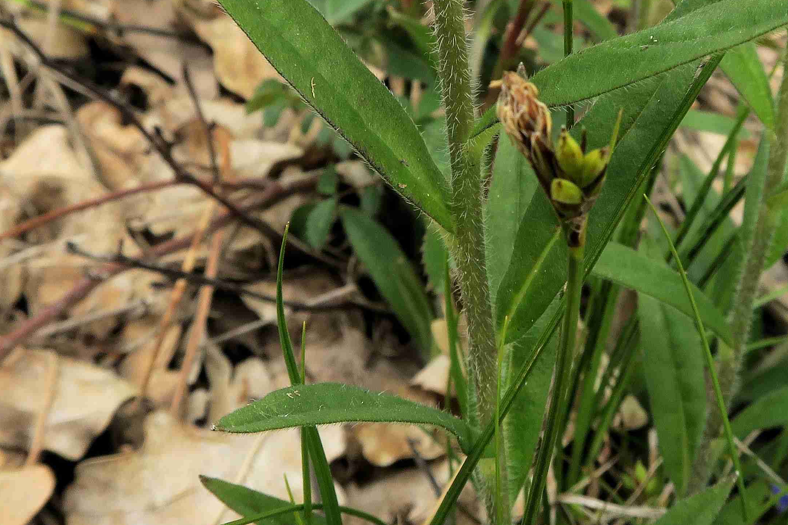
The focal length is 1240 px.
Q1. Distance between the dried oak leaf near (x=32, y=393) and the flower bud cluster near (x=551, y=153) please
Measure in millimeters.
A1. It's about 160 millimetres.

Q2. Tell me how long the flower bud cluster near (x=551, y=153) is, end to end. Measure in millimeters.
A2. 17 millimetres.

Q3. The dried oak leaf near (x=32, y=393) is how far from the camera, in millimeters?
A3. About 241 millimetres from the camera.

